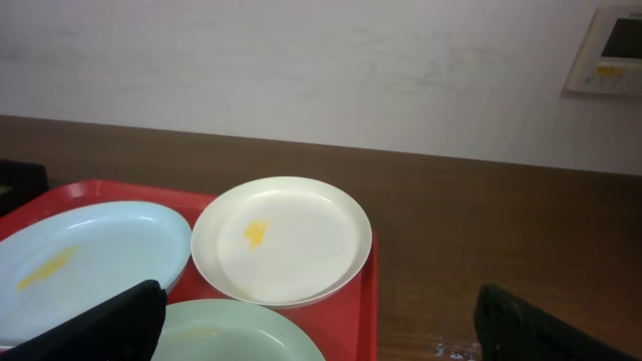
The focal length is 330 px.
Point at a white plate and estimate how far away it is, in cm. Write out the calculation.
Position in the image: (282, 236)
Endpoints: (192, 241), (371, 241)
Size in the image = 371 - 192 = 179 px
Physical size ≈ 18.3 cm
Distance from the camera = focal length · physical size / size in the image = 330 · 18.3 / 179 = 33.7 cm
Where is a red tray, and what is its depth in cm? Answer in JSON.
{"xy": [337, 321], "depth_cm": 27.9}
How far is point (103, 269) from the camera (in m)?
0.316
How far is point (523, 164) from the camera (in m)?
0.593
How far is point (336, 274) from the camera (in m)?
0.319
